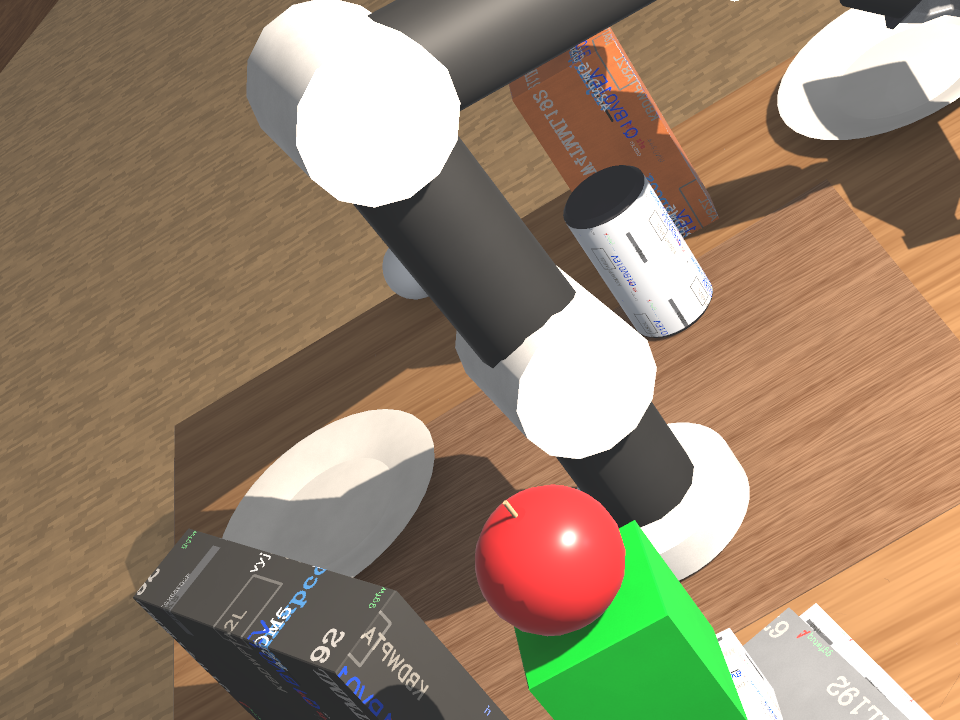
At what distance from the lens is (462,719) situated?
1.007m

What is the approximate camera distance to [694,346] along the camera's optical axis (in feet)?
4.107

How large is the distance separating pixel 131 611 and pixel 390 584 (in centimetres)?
151.8

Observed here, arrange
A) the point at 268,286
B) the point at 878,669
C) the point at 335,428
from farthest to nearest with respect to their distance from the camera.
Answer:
the point at 268,286 → the point at 335,428 → the point at 878,669

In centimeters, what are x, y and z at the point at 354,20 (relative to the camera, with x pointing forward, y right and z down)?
(90.7, -6.7, -18.1)

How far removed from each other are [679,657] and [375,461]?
568 mm

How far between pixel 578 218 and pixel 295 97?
0.385 meters

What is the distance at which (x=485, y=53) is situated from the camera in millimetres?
921

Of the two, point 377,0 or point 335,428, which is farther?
point 377,0

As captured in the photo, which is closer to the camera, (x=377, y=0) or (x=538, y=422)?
(x=538, y=422)

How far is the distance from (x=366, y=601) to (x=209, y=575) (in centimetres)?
14.7

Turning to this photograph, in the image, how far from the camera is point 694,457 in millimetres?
1109

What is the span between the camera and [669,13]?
10.278 feet

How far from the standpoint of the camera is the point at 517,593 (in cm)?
79.3

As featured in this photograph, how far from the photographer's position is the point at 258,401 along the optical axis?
1532 mm

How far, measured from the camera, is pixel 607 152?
4.295ft

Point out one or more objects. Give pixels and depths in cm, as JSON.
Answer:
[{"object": "can", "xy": [638, 251], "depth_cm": 122.4}]

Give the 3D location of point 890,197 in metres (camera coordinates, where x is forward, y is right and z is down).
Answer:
(1.256, 0.303, -0.120)
